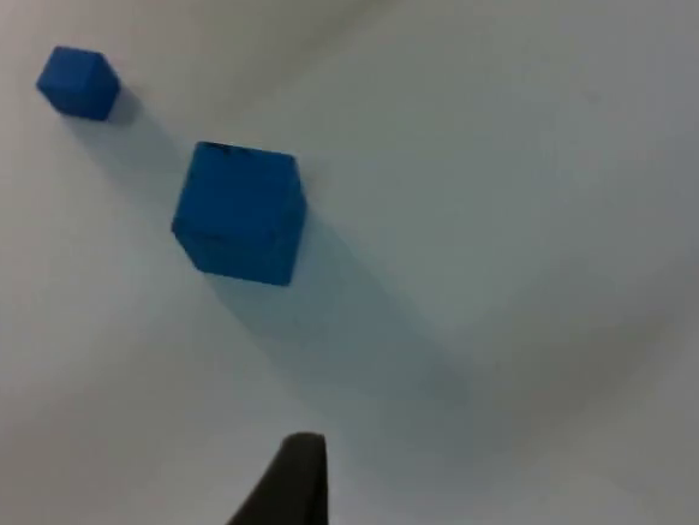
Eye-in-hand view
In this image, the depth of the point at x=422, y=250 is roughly 15.0 in.
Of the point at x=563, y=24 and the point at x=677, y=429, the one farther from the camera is the point at x=563, y=24.
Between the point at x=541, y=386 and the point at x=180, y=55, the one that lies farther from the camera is the point at x=180, y=55.
